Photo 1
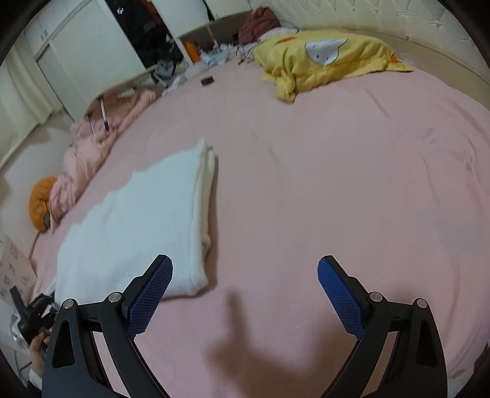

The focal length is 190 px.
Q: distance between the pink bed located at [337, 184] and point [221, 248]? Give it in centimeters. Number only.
14.2

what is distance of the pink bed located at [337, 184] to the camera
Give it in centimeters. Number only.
18.4

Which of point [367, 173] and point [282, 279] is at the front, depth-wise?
point [282, 279]

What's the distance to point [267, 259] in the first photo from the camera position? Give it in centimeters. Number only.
16.8

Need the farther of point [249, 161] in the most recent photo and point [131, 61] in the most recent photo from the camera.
point [131, 61] in the most recent photo

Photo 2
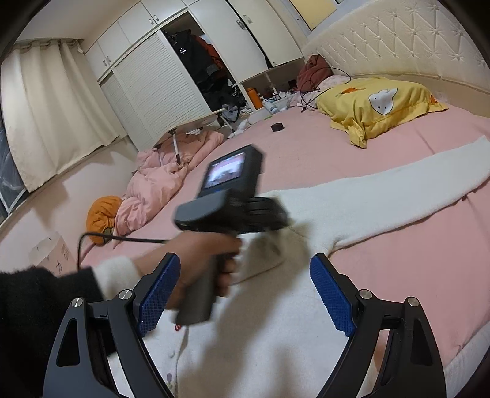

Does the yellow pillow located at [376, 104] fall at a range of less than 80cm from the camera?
yes

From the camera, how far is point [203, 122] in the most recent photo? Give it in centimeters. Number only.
138.1

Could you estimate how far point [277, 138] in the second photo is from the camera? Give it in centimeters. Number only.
80.1

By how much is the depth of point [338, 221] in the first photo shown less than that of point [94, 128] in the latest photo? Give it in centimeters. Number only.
102.7

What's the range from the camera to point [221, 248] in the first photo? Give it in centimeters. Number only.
19.5

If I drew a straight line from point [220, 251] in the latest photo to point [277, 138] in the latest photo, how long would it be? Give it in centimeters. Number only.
74.0

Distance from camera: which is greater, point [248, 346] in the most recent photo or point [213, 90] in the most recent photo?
point [213, 90] in the most recent photo

